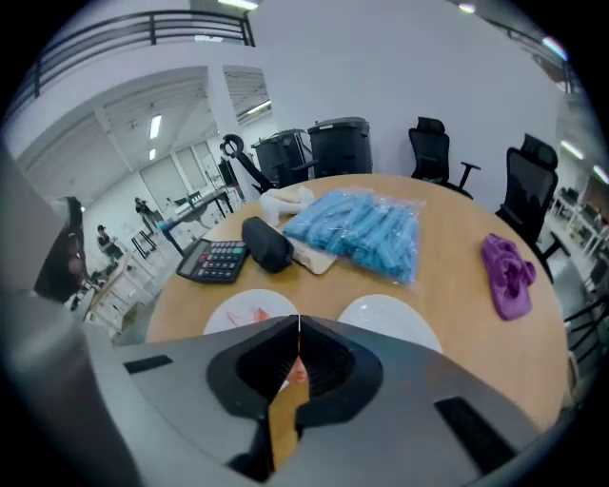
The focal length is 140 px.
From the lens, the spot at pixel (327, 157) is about 1247 millimetres away.
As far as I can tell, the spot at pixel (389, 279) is 197 millimetres from the camera.
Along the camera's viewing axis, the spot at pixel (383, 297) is 166 millimetres out.
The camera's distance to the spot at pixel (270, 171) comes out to 1572 millimetres.
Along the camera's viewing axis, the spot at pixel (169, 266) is 1820 millimetres out.
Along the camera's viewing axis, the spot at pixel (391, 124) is 1154 millimetres out.
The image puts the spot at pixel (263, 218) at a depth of 433 millimetres.
